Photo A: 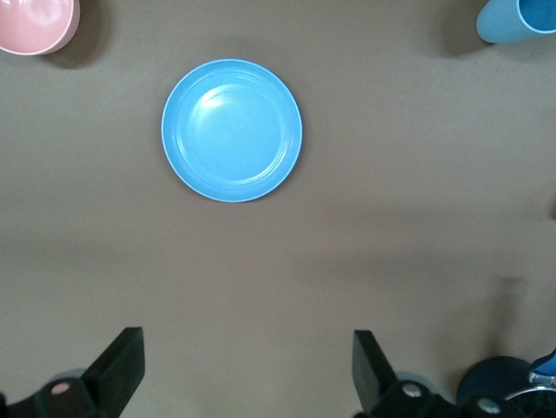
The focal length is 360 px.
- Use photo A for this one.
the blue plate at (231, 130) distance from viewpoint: 52 cm
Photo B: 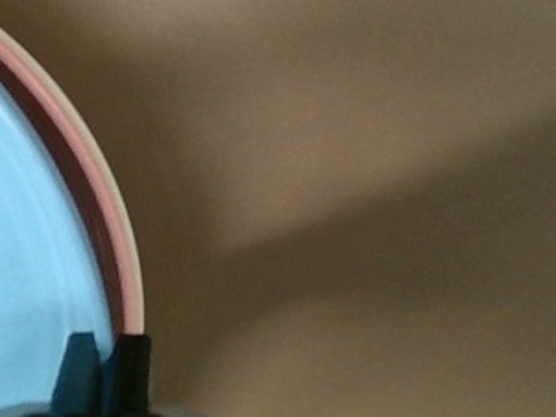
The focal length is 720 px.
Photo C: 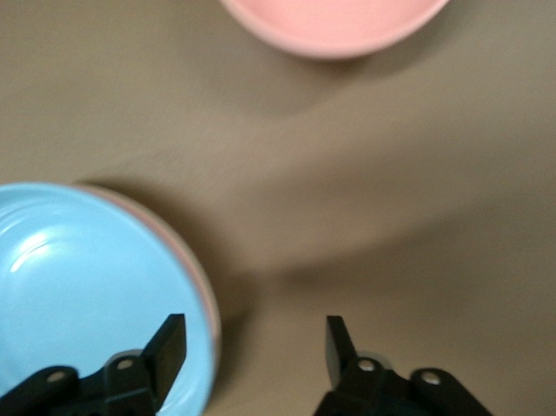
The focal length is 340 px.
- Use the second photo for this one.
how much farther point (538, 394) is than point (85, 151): 6 cm
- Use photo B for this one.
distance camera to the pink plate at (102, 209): 17 cm
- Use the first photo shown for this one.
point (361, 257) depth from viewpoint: 57 cm
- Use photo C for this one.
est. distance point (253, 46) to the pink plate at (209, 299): 17 cm
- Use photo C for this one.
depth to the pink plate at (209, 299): 22 cm
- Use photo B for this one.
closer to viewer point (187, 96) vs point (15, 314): Point (15, 314)
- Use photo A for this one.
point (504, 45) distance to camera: 51 cm
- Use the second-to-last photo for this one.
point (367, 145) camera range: 21 cm
